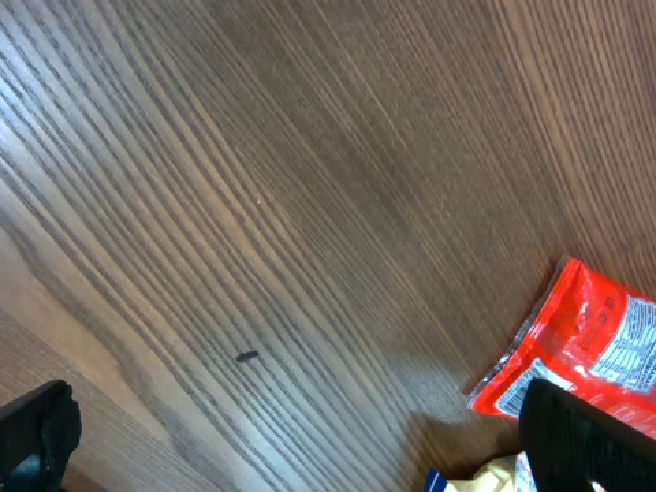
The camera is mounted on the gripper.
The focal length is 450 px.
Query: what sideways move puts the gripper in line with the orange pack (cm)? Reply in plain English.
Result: Probably 16.4 cm to the right.
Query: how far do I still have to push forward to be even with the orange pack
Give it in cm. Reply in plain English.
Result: Approx. 12.1 cm.
